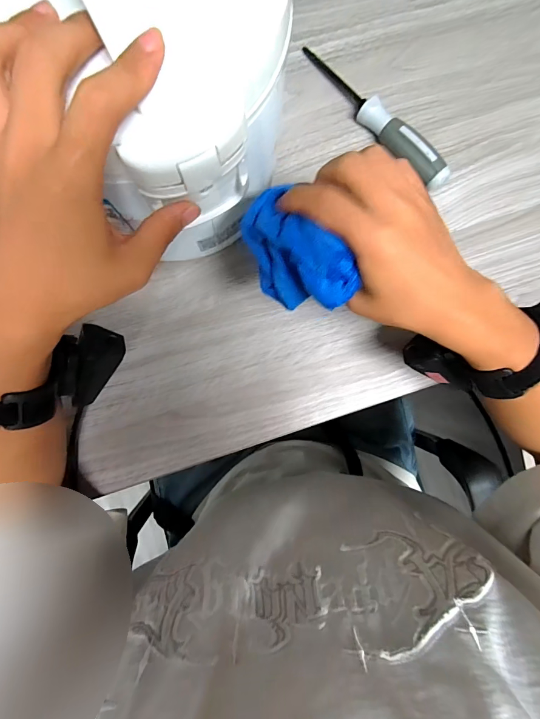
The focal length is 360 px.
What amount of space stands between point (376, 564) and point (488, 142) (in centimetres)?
44.1

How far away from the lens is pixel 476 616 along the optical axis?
8.29 inches

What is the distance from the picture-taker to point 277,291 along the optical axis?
0.257 meters

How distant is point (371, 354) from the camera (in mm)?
376

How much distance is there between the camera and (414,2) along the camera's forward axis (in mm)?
395

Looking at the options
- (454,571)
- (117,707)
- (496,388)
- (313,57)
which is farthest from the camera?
(313,57)

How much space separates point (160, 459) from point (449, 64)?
0.525m

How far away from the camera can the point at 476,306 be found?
22.9 centimetres

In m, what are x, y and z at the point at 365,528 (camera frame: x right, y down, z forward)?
(0.078, 0.138, 0.292)

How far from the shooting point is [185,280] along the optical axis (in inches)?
14.65

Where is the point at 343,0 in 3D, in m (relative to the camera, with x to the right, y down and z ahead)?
(0.081, -0.397, 0.396)

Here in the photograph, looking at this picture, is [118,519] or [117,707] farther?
[118,519]

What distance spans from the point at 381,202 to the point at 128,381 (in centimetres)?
28.5

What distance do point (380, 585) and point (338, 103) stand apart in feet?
1.498

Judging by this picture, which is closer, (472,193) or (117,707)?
(117,707)

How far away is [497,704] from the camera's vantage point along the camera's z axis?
0.556 feet

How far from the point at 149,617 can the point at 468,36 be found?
2.053ft

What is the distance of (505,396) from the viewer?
26.9 cm

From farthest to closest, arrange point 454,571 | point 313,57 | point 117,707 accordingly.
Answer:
point 313,57 → point 454,571 → point 117,707

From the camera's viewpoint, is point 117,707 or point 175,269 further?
point 175,269

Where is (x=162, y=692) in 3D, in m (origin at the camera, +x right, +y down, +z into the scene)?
(-0.057, 0.175, 0.189)

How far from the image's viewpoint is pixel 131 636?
21.8 cm

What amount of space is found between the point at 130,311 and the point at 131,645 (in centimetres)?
27.2
